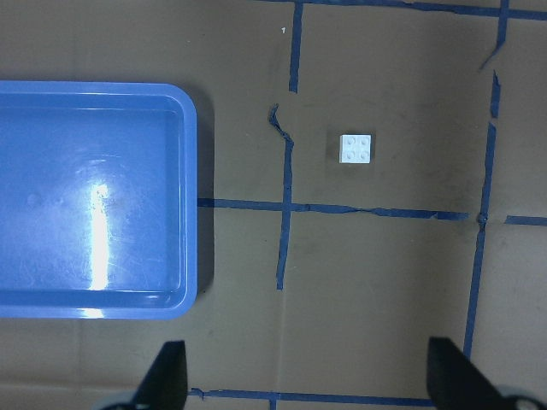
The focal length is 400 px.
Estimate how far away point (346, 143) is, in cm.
44.8
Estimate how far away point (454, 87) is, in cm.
46.5
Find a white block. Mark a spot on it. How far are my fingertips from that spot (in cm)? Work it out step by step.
Where the fingertips would meet: pixel (305, 350), depth ≈ 16.0 cm
White block: pixel (354, 145), depth ≈ 44.9 cm
Ahead = object depth − fingertip depth = 44.9 − 16.0 = 28.9 cm
Right of the fingertips ≈ 7.5 cm
Down from the fingertips ≈ -12.4 cm
Straight-line distance = √(ahead² + right² + down²) = √(28.9² + 7.5² + (-12.4)²) = 32.3 cm
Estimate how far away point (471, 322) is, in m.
0.493
